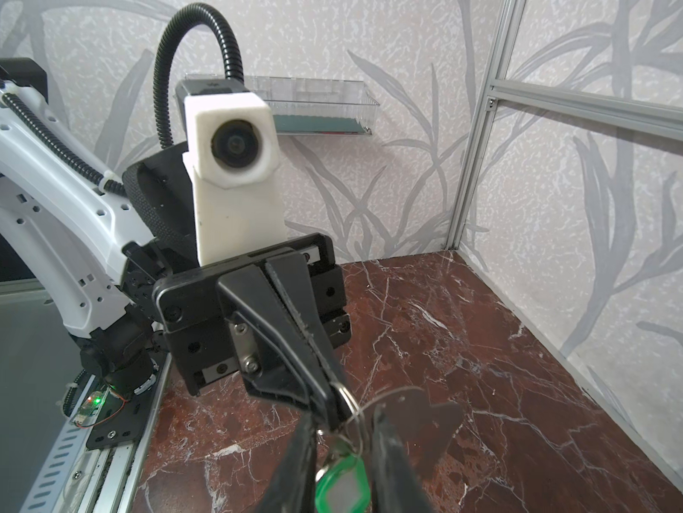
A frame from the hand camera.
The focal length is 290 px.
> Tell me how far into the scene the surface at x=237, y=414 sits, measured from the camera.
45.4 centimeters
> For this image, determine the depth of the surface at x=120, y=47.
51.2 centimeters
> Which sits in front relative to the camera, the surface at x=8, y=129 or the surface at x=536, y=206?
the surface at x=8, y=129
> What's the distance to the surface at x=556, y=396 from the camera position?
48.9 centimeters
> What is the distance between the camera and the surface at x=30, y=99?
26.0 centimeters
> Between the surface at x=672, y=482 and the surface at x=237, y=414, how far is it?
63.6 centimeters
